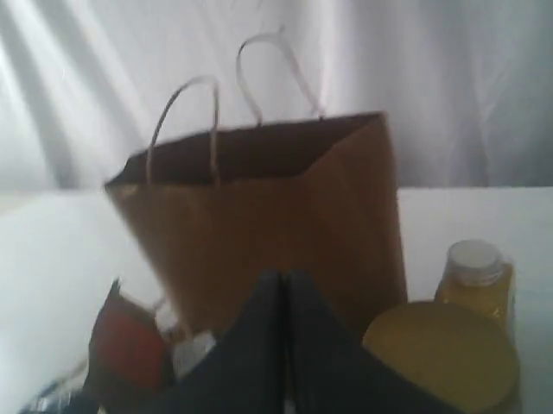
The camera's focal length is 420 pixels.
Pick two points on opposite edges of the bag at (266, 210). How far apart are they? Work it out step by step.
Real size ~ 28.1 cm
Edges: (159, 273), (389, 140)
Size in pixels = sqrt((389 - 159)**2 + (273 - 140)**2) = 266 px
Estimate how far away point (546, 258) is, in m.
0.561
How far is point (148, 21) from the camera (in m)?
0.910
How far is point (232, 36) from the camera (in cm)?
85.2
